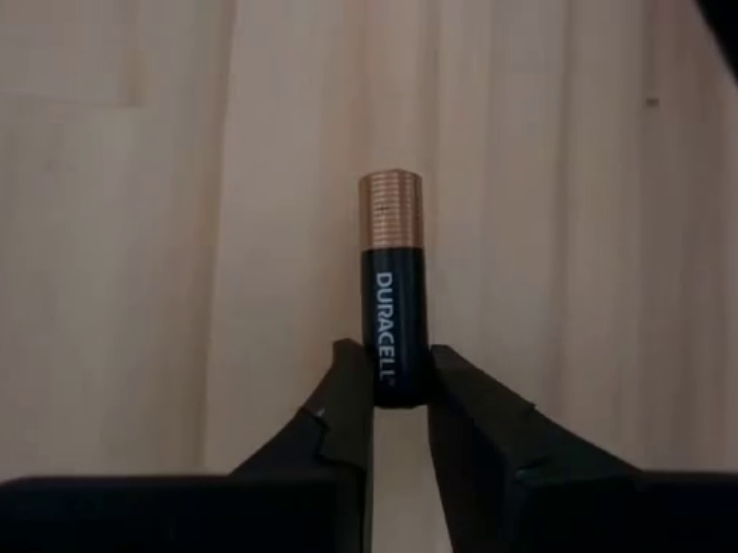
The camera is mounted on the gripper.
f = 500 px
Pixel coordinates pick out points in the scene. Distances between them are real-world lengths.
Distance from the spot at column 489, row 175 to the spot at column 368, row 383?
Answer: Approx. 0.073 m
the spot at column 99, row 360 vs the spot at column 326, row 409, which is further away
Answer: The spot at column 99, row 360
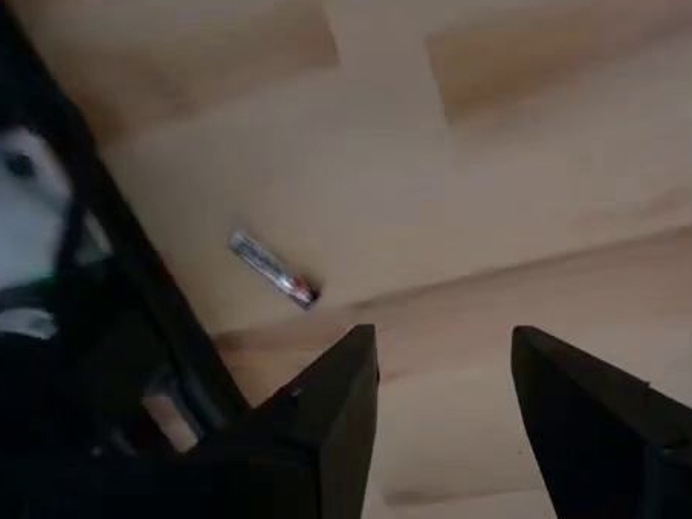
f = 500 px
Distance from the spot at column 527, row 408 to the spot at column 271, row 20?
Answer: Approx. 0.143 m
the spot at column 498, row 406 vs the spot at column 610, row 290, which is further away
Answer: The spot at column 498, row 406
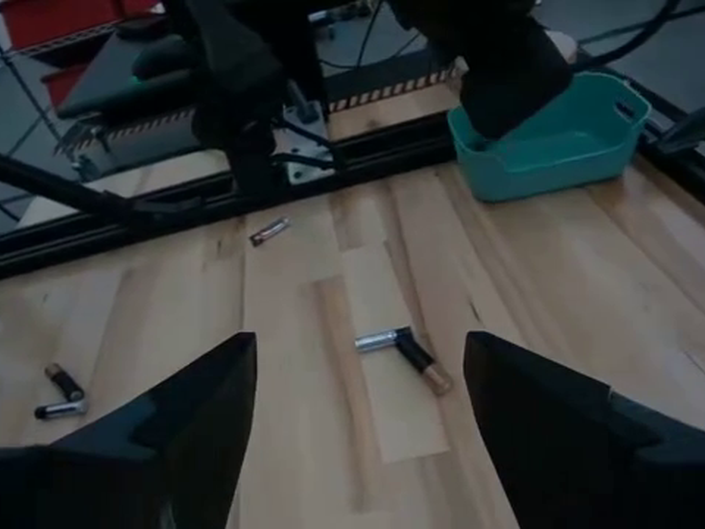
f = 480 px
Distance from the spot at column 55, row 62 to the spot at column 466, row 83?
Answer: Approx. 2.548 m
the spot at column 347, row 256 vs the spot at column 699, row 366, which is further away
Answer: The spot at column 347, row 256
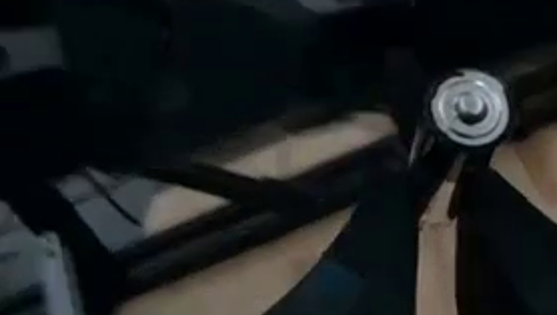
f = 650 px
Distance from the spot at column 19, row 31 to the spot at column 393, row 287?
Answer: Approx. 0.105 m
the spot at column 393, row 287 vs the spot at column 19, row 31, which is further away
Answer: The spot at column 19, row 31
